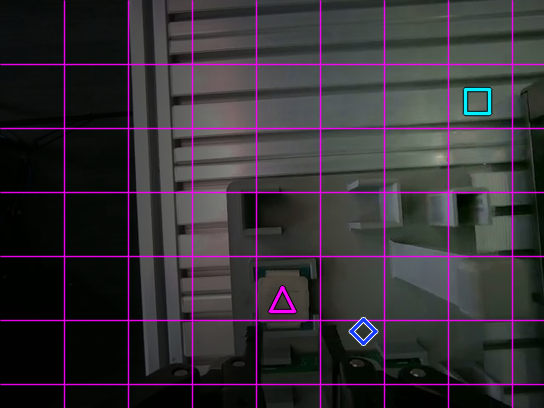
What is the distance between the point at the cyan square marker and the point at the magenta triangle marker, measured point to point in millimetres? 250 millimetres
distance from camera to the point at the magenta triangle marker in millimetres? 282 millimetres
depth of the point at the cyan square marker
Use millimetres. 304 millimetres
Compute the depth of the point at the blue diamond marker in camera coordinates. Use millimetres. 295 millimetres
